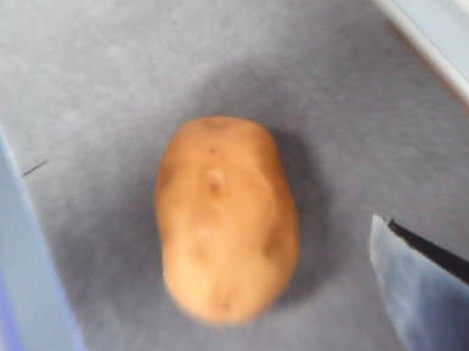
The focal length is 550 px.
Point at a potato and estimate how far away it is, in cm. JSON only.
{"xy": [224, 198], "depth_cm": 21.9}
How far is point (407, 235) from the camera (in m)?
0.12
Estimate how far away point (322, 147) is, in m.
0.27
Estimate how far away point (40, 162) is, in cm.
31.5
